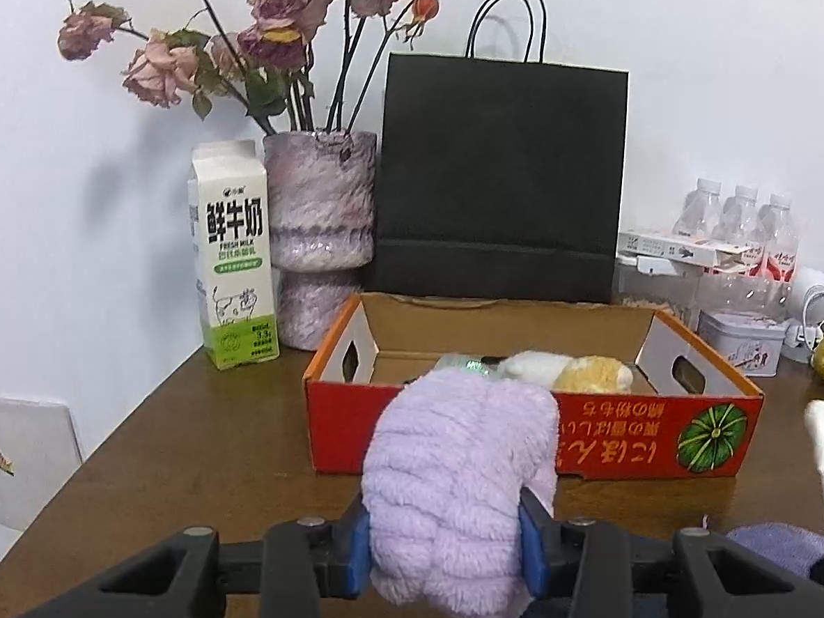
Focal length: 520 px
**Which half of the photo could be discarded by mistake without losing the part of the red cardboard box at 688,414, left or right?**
Left

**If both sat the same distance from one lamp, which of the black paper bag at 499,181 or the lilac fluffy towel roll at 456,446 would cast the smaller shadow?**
The lilac fluffy towel roll

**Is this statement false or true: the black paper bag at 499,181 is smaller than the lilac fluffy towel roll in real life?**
False

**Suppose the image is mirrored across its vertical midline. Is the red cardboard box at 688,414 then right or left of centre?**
Left

